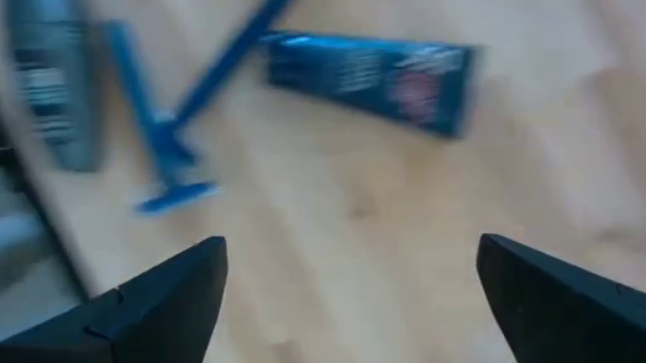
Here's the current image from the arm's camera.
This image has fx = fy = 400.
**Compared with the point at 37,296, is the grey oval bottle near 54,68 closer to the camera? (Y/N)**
Y

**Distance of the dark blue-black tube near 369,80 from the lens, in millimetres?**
Depth: 188 mm.

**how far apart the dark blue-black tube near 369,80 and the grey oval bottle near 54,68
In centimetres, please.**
I'd say 16.1 cm.

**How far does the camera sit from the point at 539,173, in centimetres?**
19.3 cm, roughly.

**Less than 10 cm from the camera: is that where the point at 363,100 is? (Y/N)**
N

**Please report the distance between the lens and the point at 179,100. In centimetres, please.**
About 23.1 cm.

